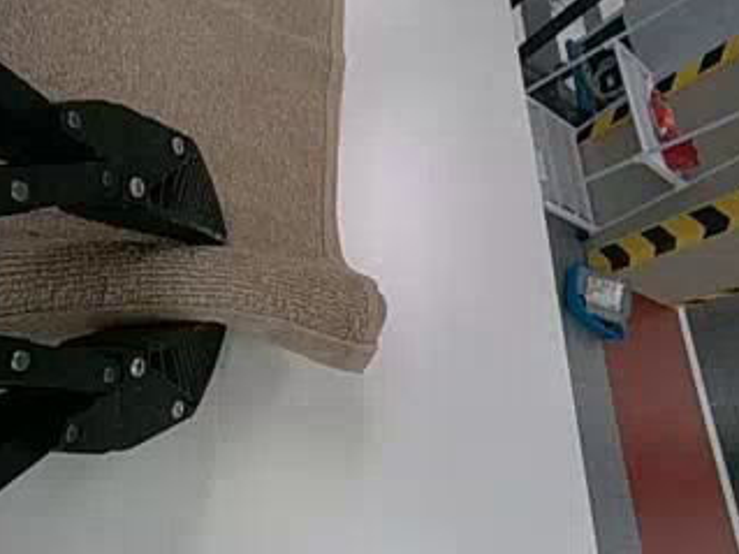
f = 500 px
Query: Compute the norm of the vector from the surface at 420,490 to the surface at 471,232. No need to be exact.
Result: 17 centimeters
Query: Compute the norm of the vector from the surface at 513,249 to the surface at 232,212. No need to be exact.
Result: 21 centimeters
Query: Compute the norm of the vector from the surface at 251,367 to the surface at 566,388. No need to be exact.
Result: 23 centimeters
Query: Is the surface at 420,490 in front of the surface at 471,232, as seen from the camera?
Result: Yes
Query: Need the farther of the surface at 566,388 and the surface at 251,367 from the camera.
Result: The surface at 566,388
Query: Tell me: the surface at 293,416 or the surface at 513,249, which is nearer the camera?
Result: The surface at 293,416
